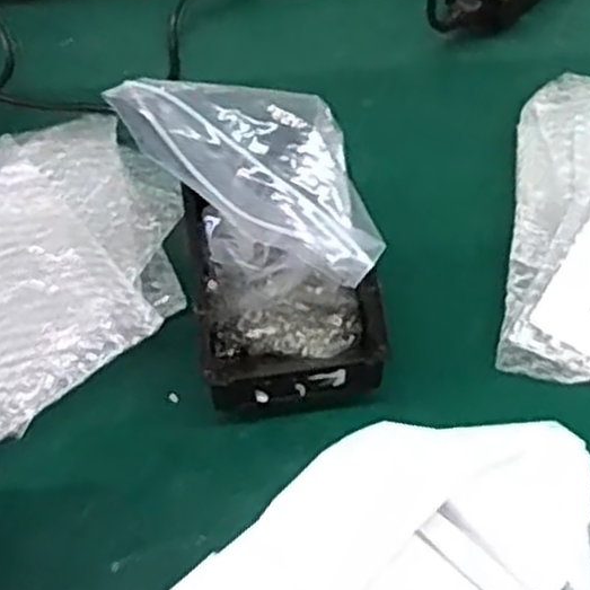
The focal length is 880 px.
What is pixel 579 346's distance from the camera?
0.517 m

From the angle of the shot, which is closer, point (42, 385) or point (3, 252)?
point (42, 385)

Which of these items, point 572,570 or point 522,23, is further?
point 522,23

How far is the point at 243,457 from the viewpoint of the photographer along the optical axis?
1.613 feet

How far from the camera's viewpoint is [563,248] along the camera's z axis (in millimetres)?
548

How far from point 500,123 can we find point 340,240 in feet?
0.865

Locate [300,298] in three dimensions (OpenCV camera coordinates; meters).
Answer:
(0.003, 0.002, 0.534)

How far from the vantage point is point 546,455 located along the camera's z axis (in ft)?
1.159

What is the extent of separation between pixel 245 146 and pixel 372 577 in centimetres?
22.6

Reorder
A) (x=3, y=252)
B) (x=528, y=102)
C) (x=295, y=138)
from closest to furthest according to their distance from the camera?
1. (x=295, y=138)
2. (x=3, y=252)
3. (x=528, y=102)

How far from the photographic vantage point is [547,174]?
0.591 meters

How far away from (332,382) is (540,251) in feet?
0.545

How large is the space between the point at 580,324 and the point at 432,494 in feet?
0.769

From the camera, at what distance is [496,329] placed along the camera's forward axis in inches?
21.08

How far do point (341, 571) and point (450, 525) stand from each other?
4.3 cm

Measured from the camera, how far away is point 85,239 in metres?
0.566

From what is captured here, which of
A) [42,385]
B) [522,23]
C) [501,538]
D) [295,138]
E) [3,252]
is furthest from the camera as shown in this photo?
[522,23]

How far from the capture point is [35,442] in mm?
502

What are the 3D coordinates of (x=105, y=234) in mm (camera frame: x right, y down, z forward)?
(-124, -40, 570)

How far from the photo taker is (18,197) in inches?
23.22

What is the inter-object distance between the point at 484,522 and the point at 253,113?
9.27 inches

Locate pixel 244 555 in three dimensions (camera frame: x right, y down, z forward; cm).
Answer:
(-1.9, 9.5, 32.8)

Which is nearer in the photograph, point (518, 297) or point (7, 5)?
point (518, 297)
